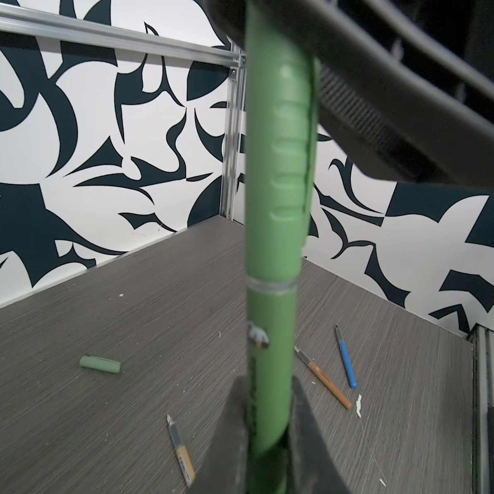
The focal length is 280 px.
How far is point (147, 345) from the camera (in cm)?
45.4
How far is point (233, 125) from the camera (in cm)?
81.2
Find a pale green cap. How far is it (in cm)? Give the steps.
Position in the image: (101, 363)
Edge pixels: (80, 360), (120, 368)
Size in pixels = sqrt((120 - 80)^2 + (368 - 360)^2) = 41 px
Actual size ≈ 6.1 cm
Distance from the camera = focal length * actual size / size in pixels = 280 * 6.1 / 41 = 41.7 cm
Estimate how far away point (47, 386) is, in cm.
37.9
